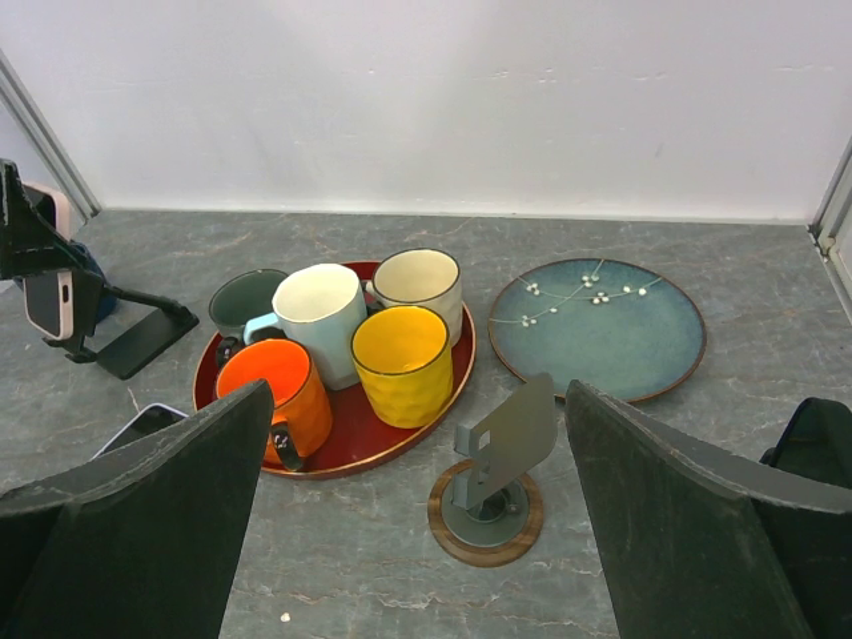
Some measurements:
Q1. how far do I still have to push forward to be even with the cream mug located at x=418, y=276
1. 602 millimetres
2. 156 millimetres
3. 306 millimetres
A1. 3

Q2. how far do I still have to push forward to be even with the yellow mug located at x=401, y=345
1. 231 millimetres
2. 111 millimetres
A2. 1

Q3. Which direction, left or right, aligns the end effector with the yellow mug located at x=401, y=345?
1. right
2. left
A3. 2

